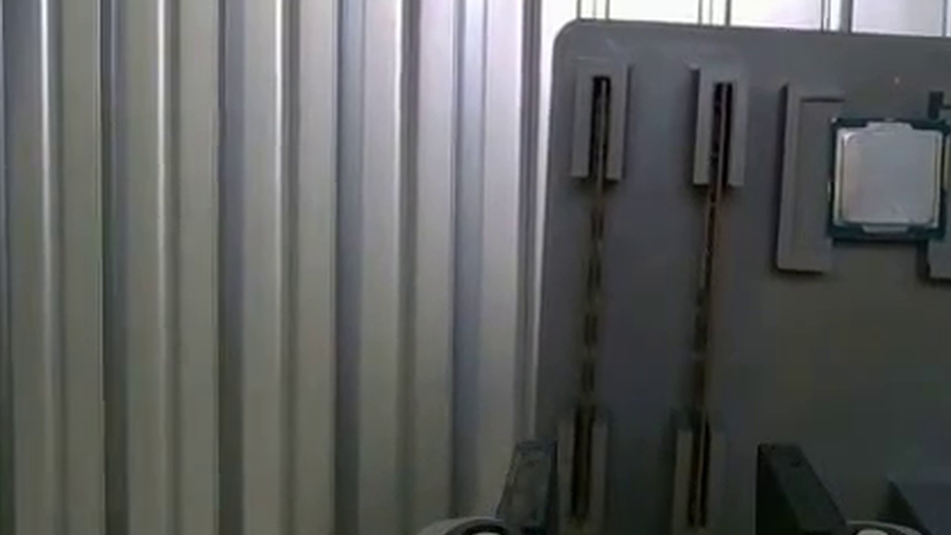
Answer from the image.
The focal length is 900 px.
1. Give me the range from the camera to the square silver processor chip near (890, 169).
That's 27.2 cm.
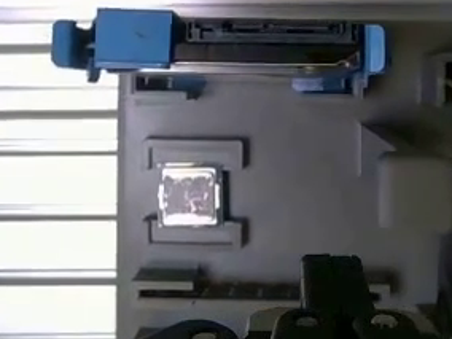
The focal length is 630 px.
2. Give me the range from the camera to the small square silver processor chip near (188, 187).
That's 35.7 cm.
